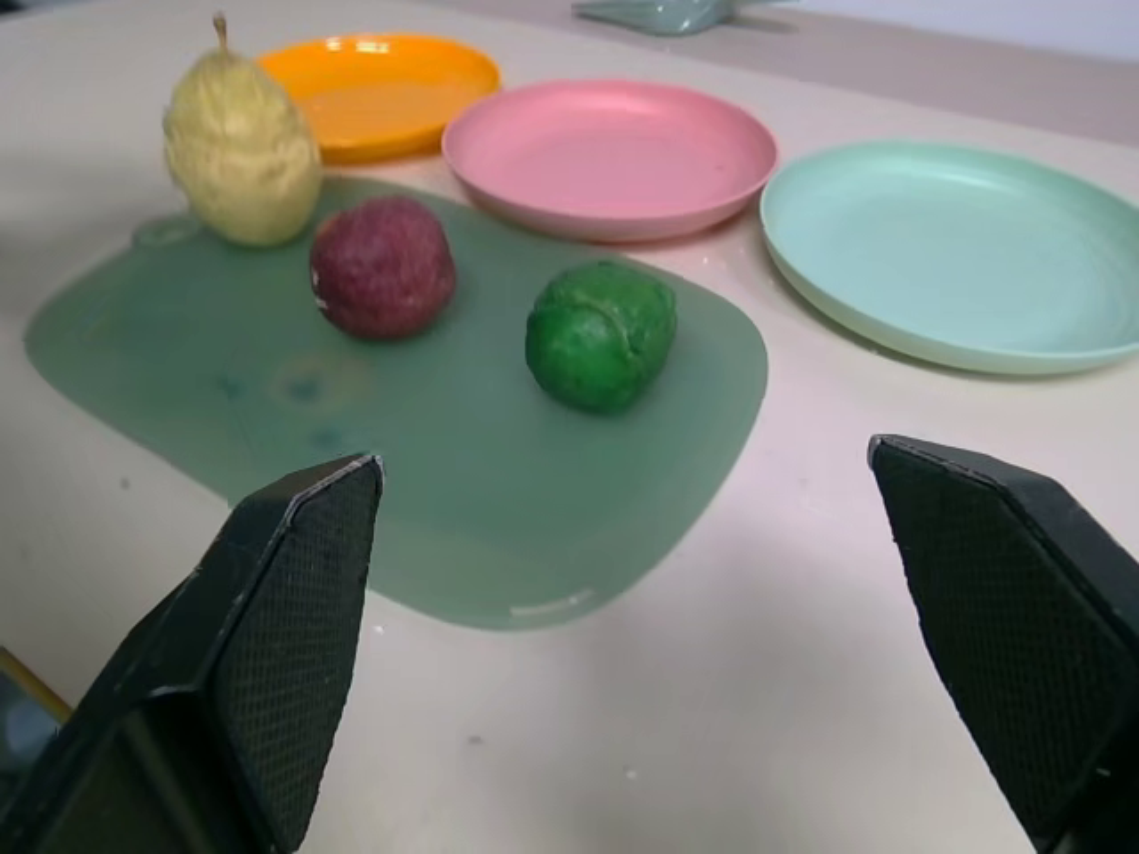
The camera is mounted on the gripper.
Of the pair the pear and the green ball, the one farther out is the pear.
In reality, the green ball is 0.049 metres wide.
